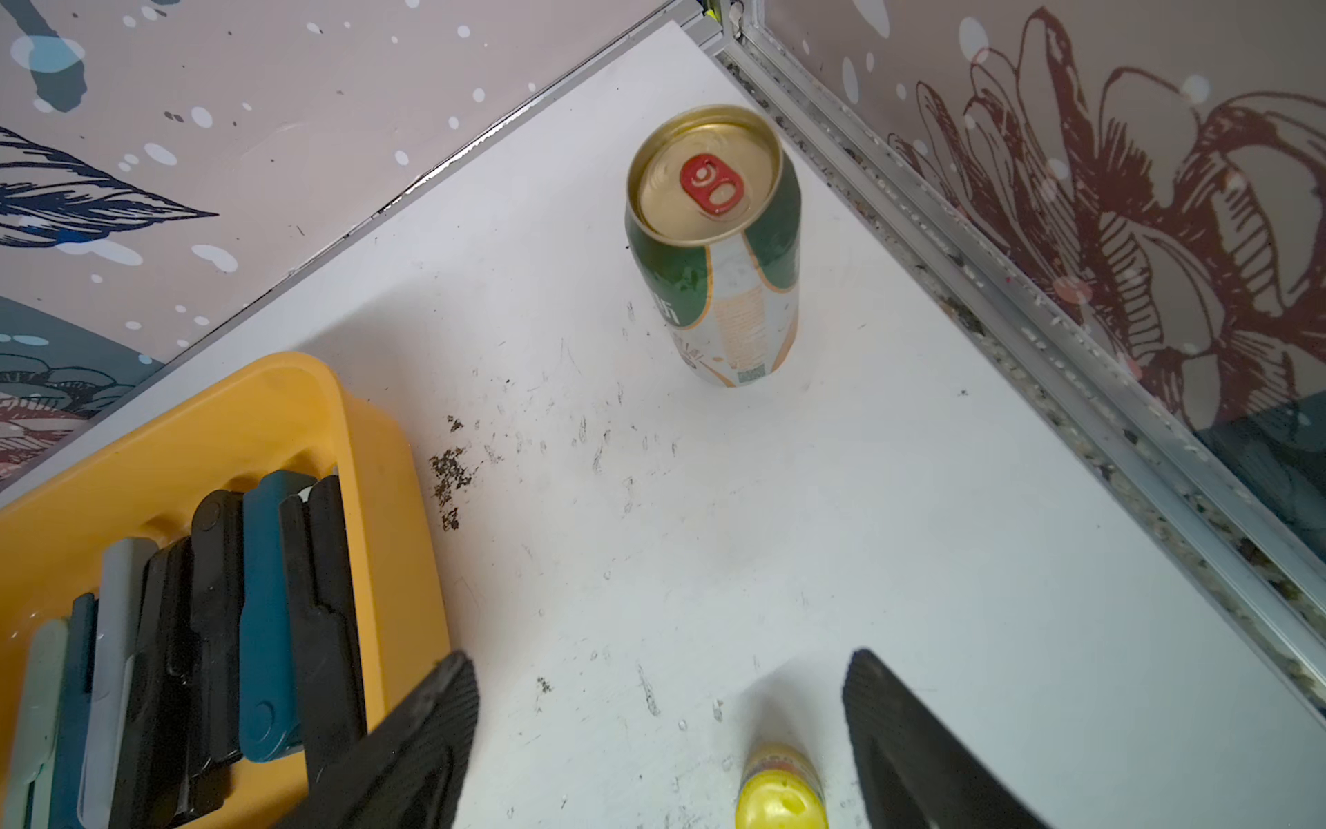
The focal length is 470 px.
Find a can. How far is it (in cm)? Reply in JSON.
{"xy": [717, 237], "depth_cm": 14.9}
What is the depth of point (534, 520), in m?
0.262
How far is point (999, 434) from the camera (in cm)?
21.7
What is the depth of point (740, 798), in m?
0.175
